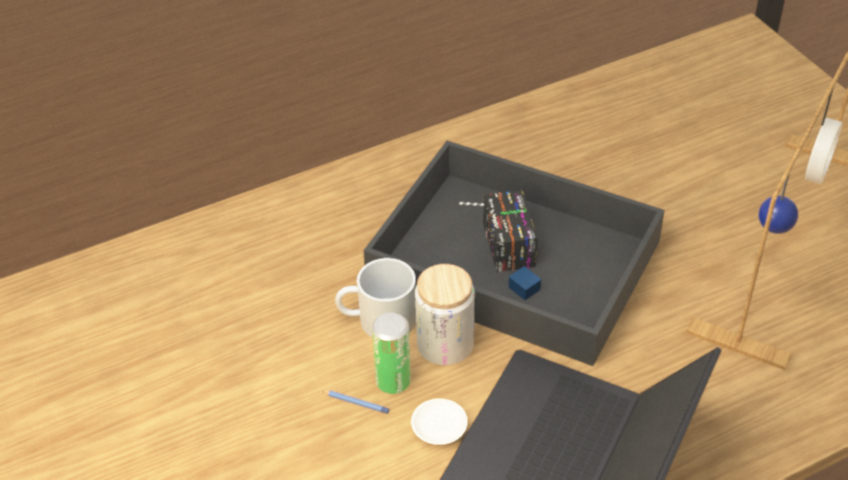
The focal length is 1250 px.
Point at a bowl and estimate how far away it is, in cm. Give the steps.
Position in the image: (439, 421)
Endpoints: (412, 421), (466, 421)
Span in the image = 466 - 412 = 54 px
Real span ≈ 8.0 cm
Distance from the camera = focal length · real span / span in the image = 1250 · 8.0 / 54 = 185.2 cm
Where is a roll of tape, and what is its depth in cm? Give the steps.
Position in the image: (823, 151)
Endpoints: (813, 181), (833, 120)
Span in the image = √((833 - 813)² + (181 - 120)²) = 64 px
Real span ≈ 9.9 cm
Distance from the camera = focal length · real span / span in the image = 1250 · 9.9 / 64 = 193.4 cm
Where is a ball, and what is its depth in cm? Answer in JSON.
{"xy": [780, 215], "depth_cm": 179.9}
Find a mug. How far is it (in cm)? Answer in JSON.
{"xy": [383, 286], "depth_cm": 200.1}
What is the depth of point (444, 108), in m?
3.698
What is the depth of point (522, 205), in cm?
207.0
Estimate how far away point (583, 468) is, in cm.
177.6
